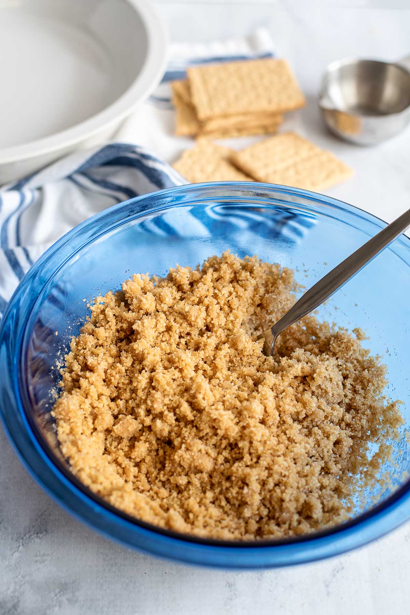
So how far is point x=357, y=316 from the graham cracker seen at x=292, y=163? Answer: approx. 15.2 centimeters
How far off is the graham cracker seen at x=292, y=163 from whoever took this picture? Answer: approx. 54.2 centimeters
Tell me how far it is between point x=331, y=392 and point x=87, y=335. Answer: approx. 12.2 centimeters
depth from camera for point x=300, y=253 Answer: approx. 43.8 centimeters
Can you tell how far point x=357, y=316 is from the camera? Answer: approx. 42.9 centimeters
